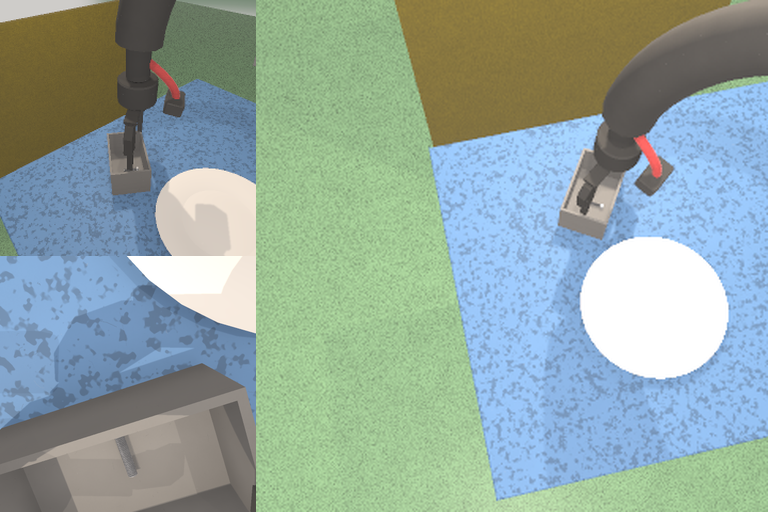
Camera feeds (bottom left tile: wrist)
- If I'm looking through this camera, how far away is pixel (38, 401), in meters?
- ~0.189 meters
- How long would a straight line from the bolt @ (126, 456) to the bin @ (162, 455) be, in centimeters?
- ~2.3 centimeters
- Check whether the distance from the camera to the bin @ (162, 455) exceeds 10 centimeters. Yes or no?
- Yes
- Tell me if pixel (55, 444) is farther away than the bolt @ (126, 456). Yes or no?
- No
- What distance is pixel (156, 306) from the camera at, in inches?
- ~7.1 inches
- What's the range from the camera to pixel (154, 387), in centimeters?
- ~16.7 centimeters
